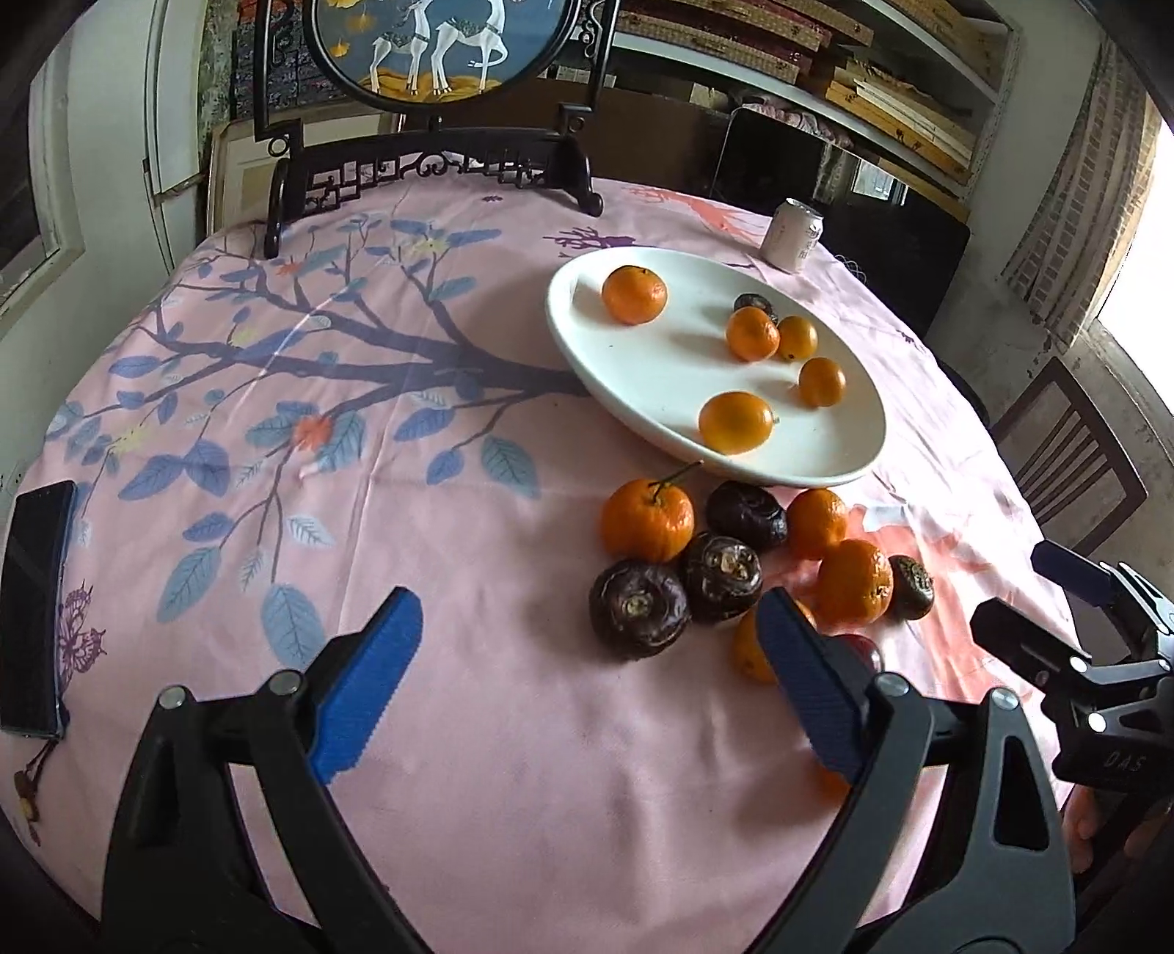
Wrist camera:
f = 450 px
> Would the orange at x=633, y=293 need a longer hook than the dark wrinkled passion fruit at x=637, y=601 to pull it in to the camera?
yes
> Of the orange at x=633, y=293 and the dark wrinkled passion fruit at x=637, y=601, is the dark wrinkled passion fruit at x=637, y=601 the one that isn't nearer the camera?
no
